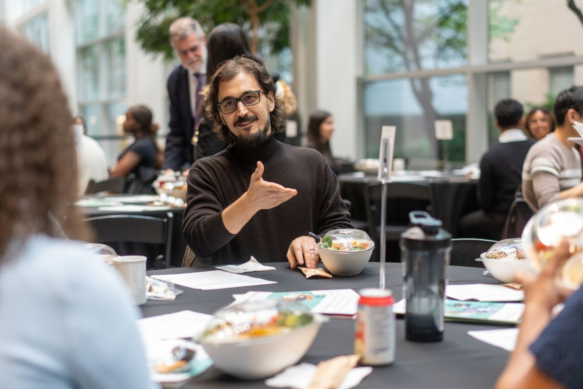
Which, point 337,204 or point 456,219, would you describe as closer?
point 337,204

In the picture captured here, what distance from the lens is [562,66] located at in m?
6.32

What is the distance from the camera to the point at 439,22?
737 cm

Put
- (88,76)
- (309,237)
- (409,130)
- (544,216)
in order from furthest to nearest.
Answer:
(88,76) → (409,130) → (309,237) → (544,216)

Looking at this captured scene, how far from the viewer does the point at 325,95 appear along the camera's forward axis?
333 inches

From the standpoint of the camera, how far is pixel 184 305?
1471 mm

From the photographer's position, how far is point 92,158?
18.4 feet

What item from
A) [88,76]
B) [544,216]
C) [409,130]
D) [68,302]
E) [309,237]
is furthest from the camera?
[88,76]

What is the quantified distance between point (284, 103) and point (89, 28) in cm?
1276

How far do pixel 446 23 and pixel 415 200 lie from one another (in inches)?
119

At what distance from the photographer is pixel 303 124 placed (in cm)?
883

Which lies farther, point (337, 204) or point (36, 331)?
point (337, 204)

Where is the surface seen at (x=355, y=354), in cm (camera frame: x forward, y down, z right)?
(110, 27, 11)

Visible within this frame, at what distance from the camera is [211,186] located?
2.20m

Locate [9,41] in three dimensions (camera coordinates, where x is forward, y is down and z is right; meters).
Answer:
(0.69, -0.16, -0.30)

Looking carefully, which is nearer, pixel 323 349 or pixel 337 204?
pixel 323 349

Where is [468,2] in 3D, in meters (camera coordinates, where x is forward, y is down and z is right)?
(6.97, -2.06, 1.90)

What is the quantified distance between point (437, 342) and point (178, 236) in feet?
7.82

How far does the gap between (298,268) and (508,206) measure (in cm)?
313

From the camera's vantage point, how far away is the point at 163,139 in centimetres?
1173

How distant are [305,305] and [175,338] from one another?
32cm

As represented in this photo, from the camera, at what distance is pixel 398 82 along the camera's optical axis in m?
8.01

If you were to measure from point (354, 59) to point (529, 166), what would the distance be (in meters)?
4.76
